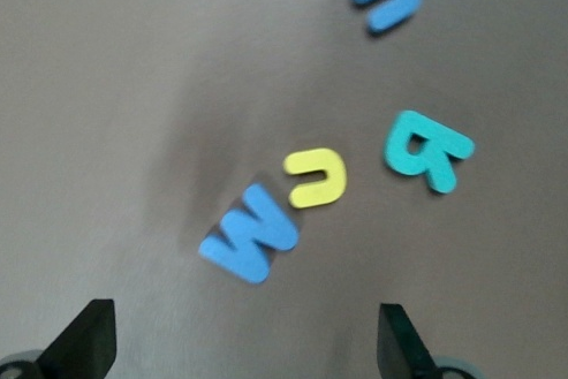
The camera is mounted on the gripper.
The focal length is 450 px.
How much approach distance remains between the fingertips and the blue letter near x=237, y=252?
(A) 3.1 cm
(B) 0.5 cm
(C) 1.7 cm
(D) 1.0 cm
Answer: (A) 3.1 cm
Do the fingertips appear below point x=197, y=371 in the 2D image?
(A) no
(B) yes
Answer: (A) no
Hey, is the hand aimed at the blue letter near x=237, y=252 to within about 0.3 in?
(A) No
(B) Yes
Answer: (A) No
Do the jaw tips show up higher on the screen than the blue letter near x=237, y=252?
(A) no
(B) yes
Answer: (A) no
